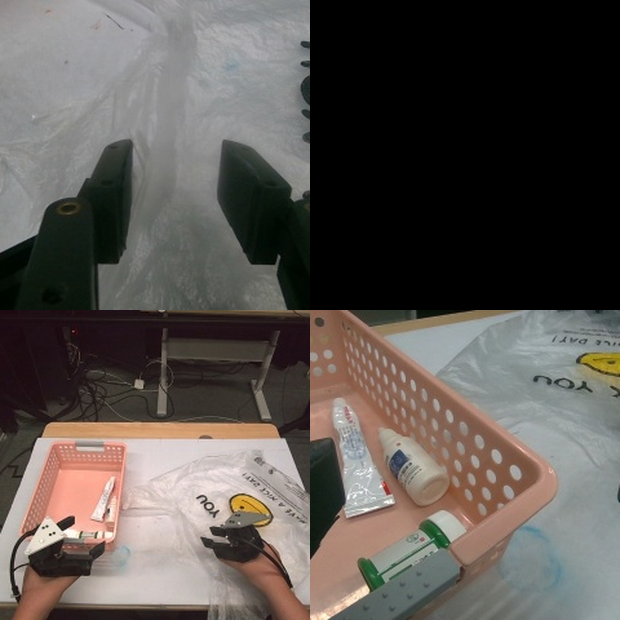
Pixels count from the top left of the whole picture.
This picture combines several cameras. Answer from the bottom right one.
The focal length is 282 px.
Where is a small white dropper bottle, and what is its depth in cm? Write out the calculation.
Pixel: (411, 468)
Edges: (395, 478), (423, 449)
Apparent span = sqrt((423 - 395)**2 + (478 - 449)**2) = 40 px
Physical span ~ 2.9 cm
Depth = focal length * physical span / apparent span = 282 * 2.9 / 40 = 20.4 cm
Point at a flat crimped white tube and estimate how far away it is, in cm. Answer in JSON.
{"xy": [355, 459], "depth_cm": 21.8}
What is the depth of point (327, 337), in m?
0.28
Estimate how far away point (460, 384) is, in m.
0.34
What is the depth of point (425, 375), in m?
0.19
